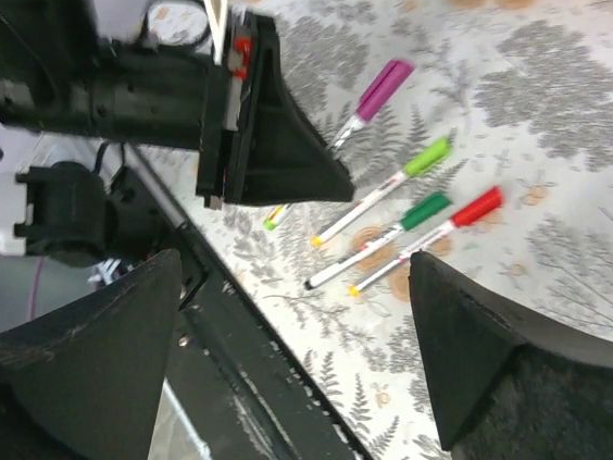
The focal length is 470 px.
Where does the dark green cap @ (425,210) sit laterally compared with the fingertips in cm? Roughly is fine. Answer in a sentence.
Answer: The horizontal offset in the image from the tool tip to the dark green cap @ (425,210) is 10 cm right.
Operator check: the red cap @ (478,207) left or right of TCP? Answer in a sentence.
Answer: For alignment with the red cap @ (478,207), the direction of travel is right.
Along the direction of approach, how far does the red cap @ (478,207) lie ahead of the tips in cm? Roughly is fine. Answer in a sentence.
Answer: For the fingertips to be even with the red cap @ (478,207), the arm must advance 14 cm.
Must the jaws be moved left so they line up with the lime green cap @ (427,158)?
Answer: no
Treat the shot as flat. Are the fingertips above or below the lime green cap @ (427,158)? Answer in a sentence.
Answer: In the shot, the fingertips are below the lime green cap @ (427,158).
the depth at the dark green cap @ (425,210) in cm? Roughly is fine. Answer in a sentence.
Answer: From where the picture was taken, the dark green cap @ (425,210) is about 37 cm away.
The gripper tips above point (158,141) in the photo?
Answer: No.
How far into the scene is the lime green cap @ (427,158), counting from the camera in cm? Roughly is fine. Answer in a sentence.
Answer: In this image, the depth of the lime green cap @ (427,158) is roughly 38 cm.
